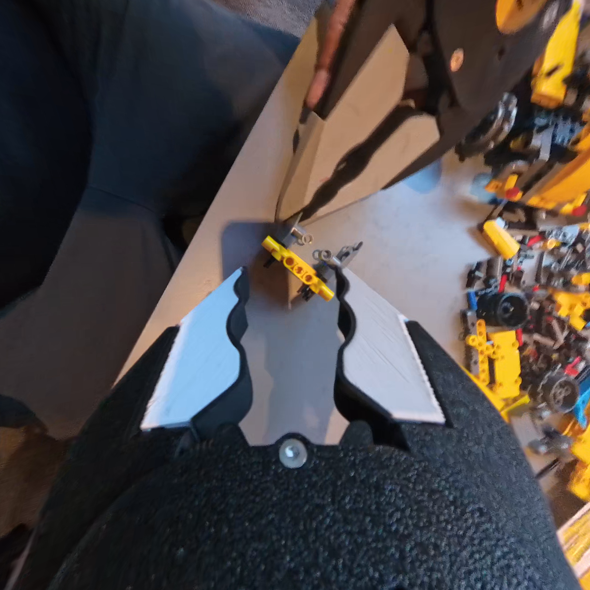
- How far off is pixel <190, 197> from whoever took this picture? In cm, please.
- 30.0 cm.
- How far off is pixel <81, 323> from whoever took this picture? In cm, please.
- 24.3 cm.
- How far off is pixel <131, 54> from whoever took this picture? In cm, please.
- 23.8 cm.
- How far off is pixel <349, 506> from whoever took this picture? In cm, please.
- 4.4 cm.
- How far off is pixel <299, 393> from whoever took this picture? In cm, please.
- 19.0 cm.
- How far off is pixel <391, 228> from whoever took this picture? In cm, please.
- 20.0 cm.
